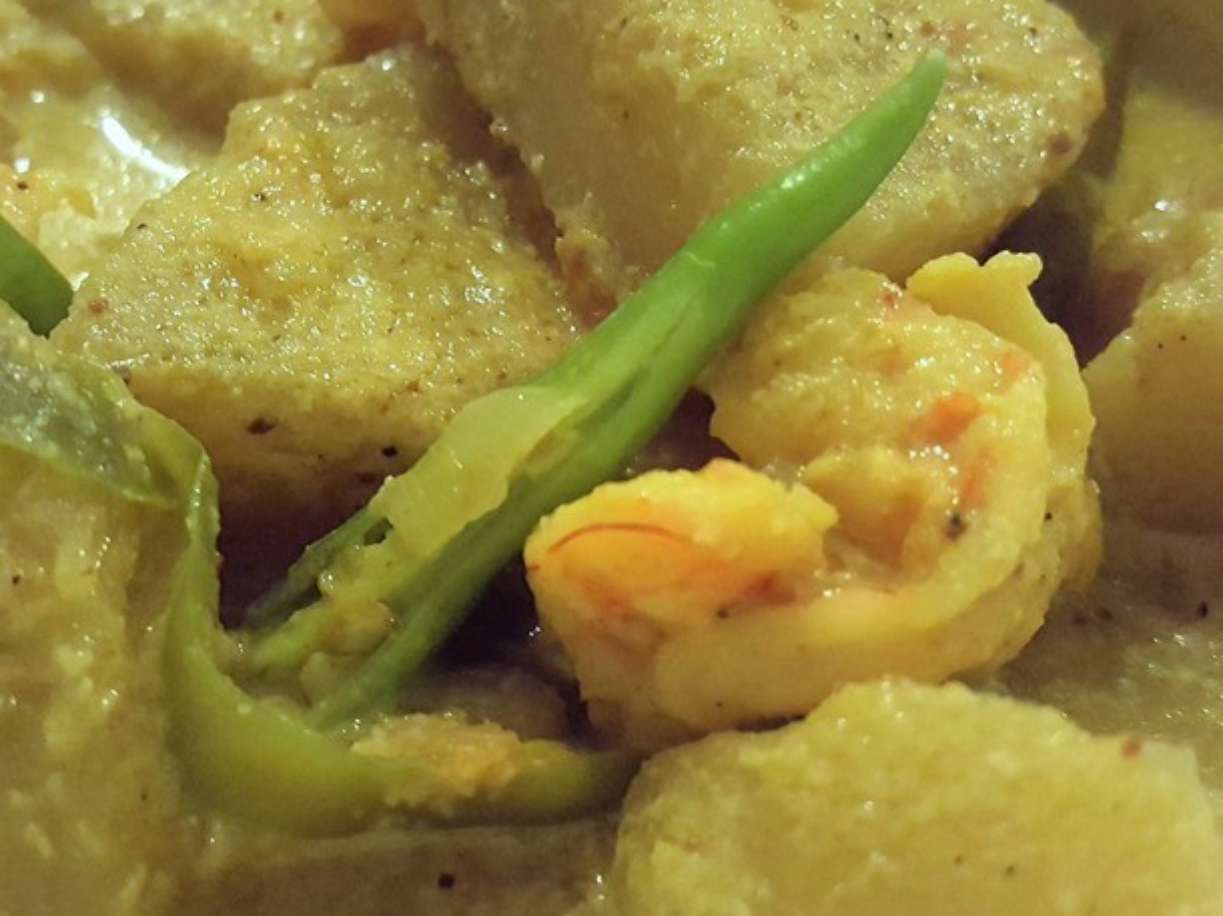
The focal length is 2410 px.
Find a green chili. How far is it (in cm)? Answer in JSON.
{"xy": [562, 425], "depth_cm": 12.5}
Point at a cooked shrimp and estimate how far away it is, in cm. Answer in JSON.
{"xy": [835, 512], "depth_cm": 12.2}
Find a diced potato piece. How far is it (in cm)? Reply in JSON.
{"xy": [329, 289], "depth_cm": 13.8}
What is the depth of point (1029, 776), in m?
0.12
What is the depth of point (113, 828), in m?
0.12
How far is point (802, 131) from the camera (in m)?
0.14
